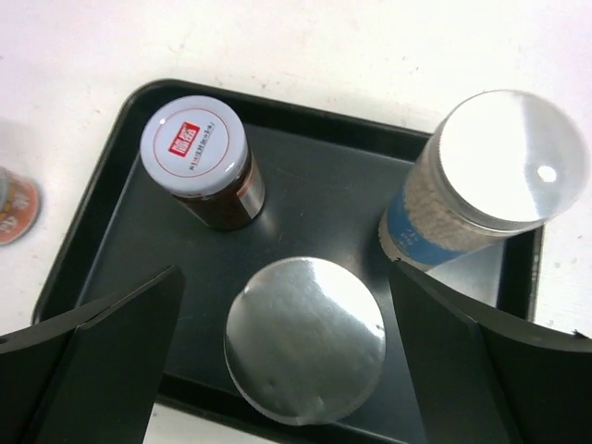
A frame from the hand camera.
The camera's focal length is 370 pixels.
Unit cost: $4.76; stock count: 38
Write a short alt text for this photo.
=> A robot gripper hovers over a black tray holding several lidded containers on a white surface.
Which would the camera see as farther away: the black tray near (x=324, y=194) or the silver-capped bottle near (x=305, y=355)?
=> black tray
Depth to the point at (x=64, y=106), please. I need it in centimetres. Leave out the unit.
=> 33.0
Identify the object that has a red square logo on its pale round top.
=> It is a jar with a lid and dark brown contents.
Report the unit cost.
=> $4.76
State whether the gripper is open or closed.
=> Open
